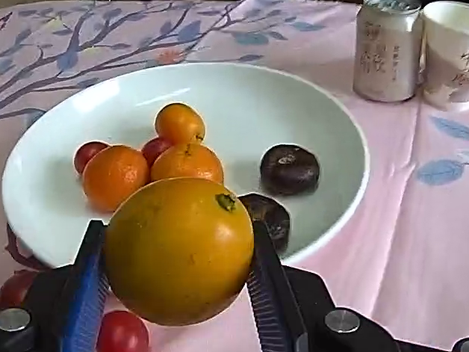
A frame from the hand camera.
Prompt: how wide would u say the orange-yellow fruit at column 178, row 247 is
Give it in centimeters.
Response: 3.5

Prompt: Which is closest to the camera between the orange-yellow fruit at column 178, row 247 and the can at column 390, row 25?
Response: orange-yellow fruit

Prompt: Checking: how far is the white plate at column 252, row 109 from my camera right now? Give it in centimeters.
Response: 39.1

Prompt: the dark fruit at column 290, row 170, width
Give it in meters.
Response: 0.040

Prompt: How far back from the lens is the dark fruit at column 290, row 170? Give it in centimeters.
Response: 29.7

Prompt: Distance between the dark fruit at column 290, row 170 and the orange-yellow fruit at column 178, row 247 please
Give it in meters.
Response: 0.211

